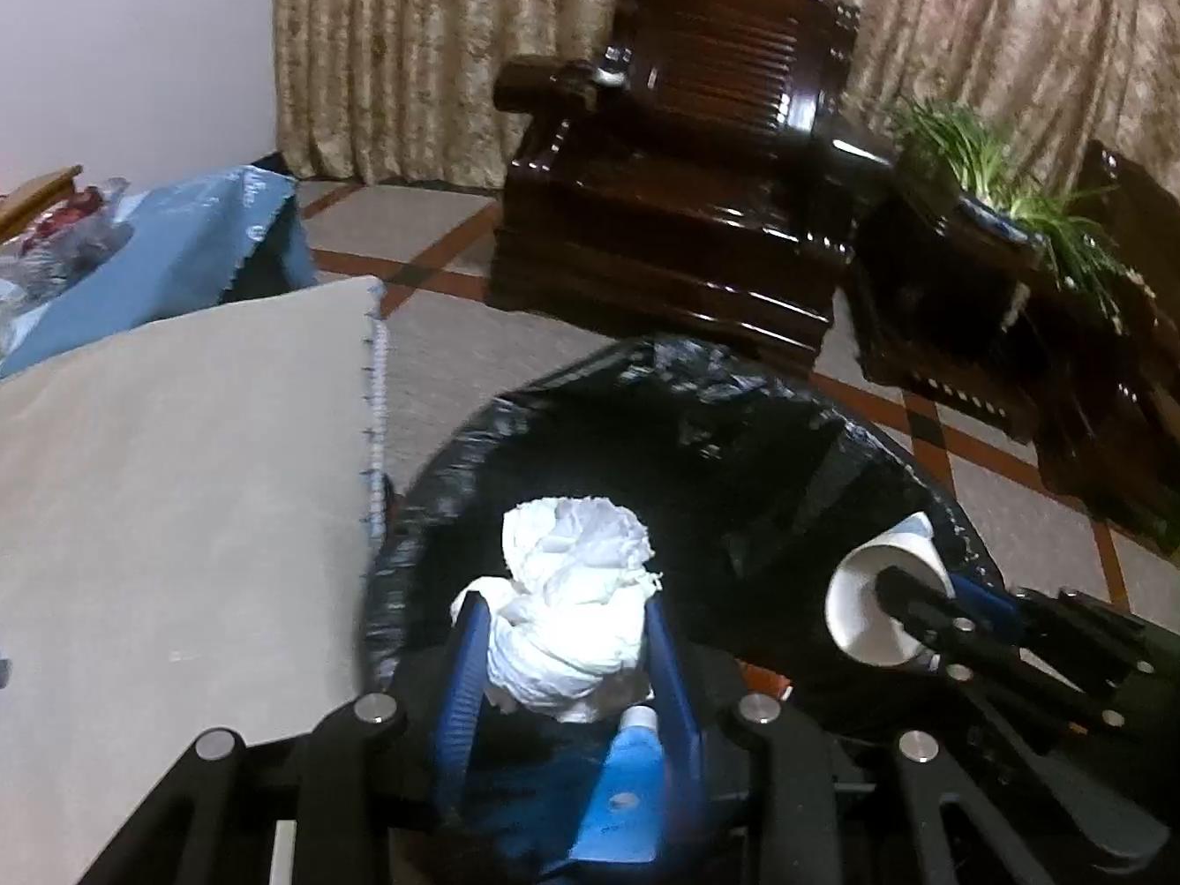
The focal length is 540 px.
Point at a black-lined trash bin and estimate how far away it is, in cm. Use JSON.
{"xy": [740, 446], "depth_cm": 32.7}
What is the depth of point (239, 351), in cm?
36.8
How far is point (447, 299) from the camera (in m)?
1.335
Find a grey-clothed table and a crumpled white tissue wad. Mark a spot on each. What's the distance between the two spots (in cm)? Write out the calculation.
Grey-clothed table: pixel (123, 463), depth ≈ 28.4 cm
Crumpled white tissue wad: pixel (573, 603), depth ≈ 12.4 cm
Offset across the image ≈ 31.4 cm
Depth offset = 28.4 - 12.4 = 16.0 cm
Total distance = √(offset across the image² + depth offset²) = √(31.4² + 16.0²) = 35.2 cm
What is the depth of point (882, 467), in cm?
29.6
